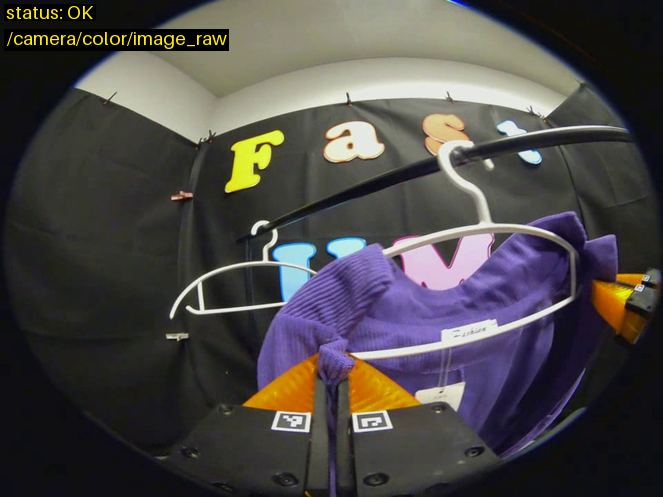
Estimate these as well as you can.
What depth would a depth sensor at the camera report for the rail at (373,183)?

0.233 metres.

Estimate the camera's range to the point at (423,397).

0.146 metres.

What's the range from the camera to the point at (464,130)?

0.701 metres.

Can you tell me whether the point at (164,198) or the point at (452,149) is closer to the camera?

The point at (452,149).

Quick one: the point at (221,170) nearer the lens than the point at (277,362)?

Nope.

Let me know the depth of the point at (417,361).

0.152 metres.

